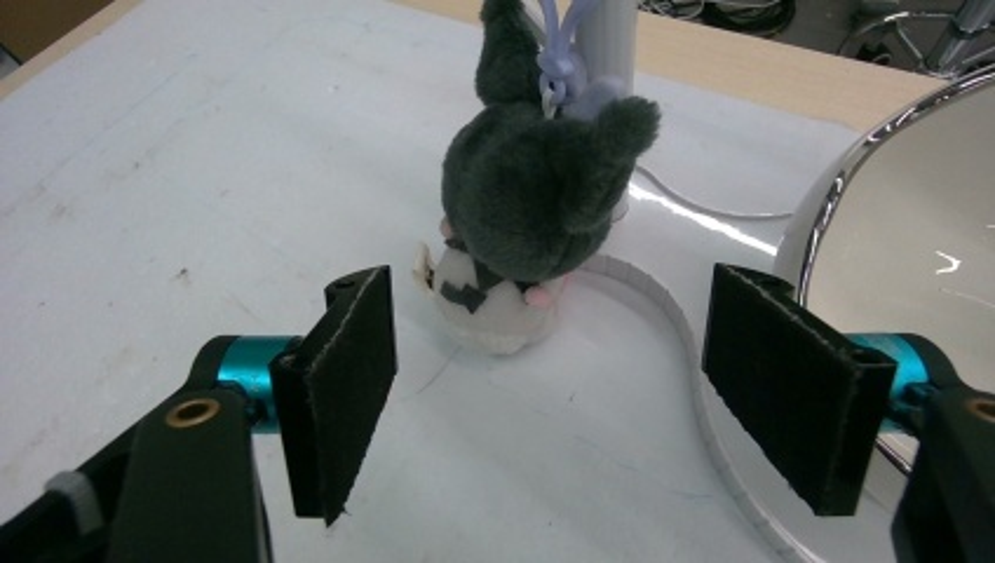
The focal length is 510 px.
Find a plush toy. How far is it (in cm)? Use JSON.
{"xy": [540, 158], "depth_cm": 15.4}
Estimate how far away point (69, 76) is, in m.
0.422
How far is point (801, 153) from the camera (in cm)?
25.3
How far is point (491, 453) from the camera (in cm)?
20.7
